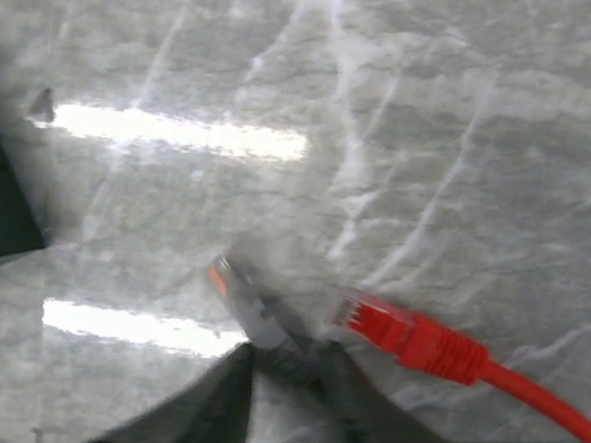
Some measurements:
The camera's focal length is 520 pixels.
In a Ken Burns effect going from the grey plug at (255, 312) to the red plug at (408, 336), does the view drift right or left?
Right.
If the image were rotated 180 degrees, which side of the grey plug at (255, 312) would the red plug at (408, 336) be on, right or left?
Left.
